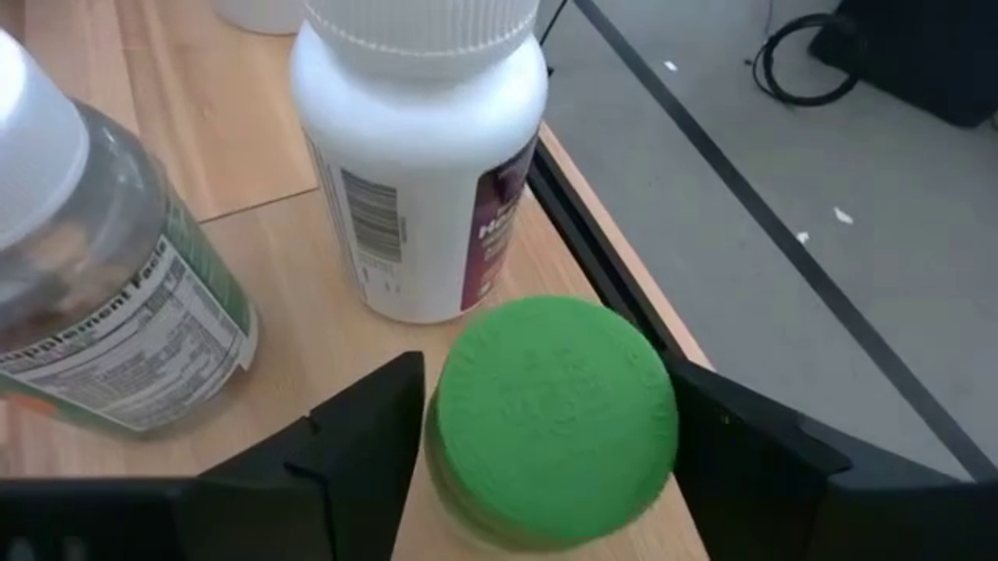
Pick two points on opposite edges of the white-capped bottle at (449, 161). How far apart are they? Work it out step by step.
Physical size ~ 5.6 cm
Edge pixels: (314, 161), (529, 161)
Size in pixels = 529 - 314 = 215 px
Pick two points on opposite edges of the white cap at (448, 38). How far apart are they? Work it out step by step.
Physical size ~ 4.2 cm
Edge pixels: (323, 38), (526, 38)
Size in pixels = 526 - 323 = 203 px
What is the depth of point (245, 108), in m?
0.30
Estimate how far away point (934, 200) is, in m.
1.46
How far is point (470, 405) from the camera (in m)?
0.09
